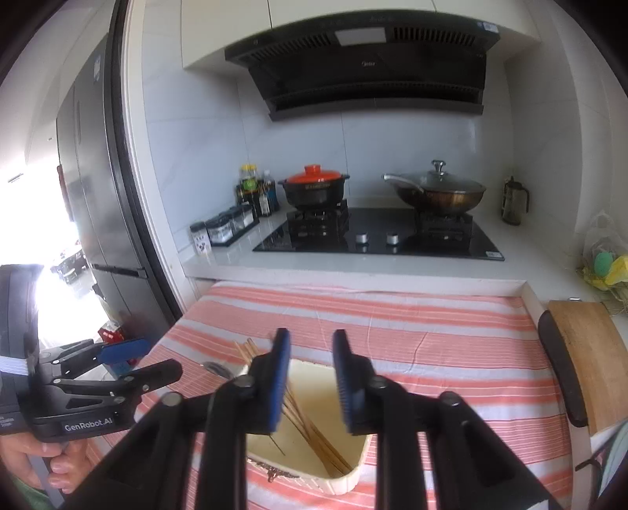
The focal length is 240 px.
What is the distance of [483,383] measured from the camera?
0.29 metres

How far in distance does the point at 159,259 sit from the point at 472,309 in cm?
90.4

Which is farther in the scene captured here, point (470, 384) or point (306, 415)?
point (470, 384)

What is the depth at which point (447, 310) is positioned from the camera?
1.535 ft

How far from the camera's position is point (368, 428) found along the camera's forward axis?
0.07 meters

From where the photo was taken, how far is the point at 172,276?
72.1 cm

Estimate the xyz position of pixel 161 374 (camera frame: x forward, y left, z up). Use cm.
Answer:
(13.5, 10.4, -7.2)

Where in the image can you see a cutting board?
(589,353)

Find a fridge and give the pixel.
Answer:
(98, 196)

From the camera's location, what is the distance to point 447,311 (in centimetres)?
46.4

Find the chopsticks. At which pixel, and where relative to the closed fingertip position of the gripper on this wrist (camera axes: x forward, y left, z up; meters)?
(314, 436), offset (0.115, -0.004, -0.164)

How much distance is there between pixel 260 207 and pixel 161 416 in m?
1.07

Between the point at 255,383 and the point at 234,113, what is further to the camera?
the point at 234,113

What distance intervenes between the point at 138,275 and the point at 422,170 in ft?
4.14

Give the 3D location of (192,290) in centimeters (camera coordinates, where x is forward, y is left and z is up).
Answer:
(80.4, 42.8, -7.0)

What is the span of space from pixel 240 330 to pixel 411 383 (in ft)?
1.20

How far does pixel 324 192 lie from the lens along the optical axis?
0.75 m

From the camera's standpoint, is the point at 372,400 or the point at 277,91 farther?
the point at 277,91

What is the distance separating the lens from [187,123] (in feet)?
2.24

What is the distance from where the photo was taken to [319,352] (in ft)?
1.43
